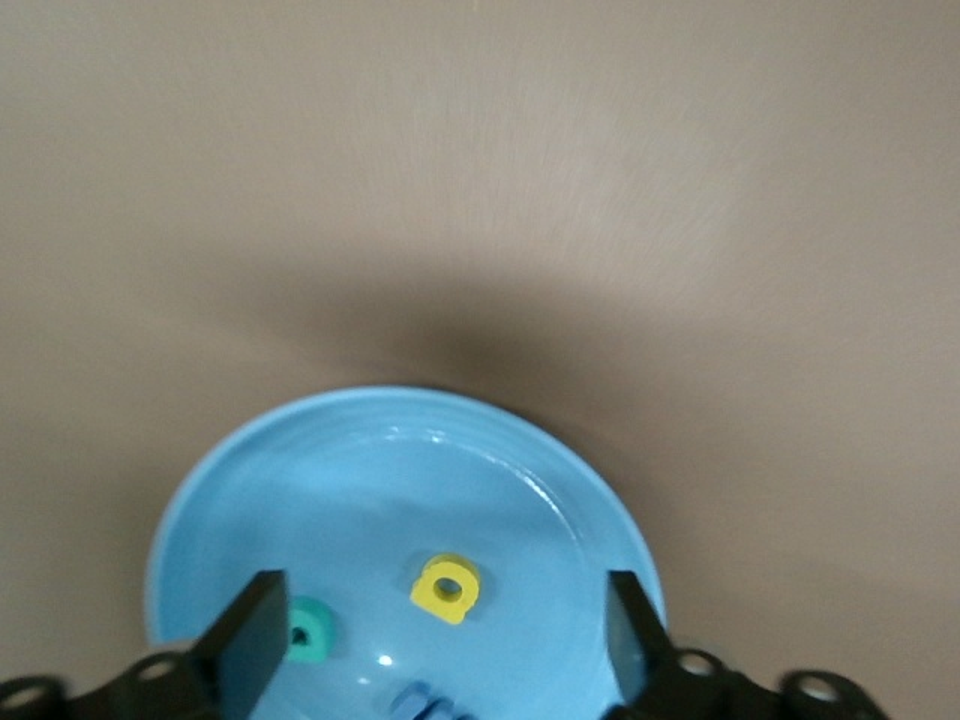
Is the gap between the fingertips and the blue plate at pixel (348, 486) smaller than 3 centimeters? no
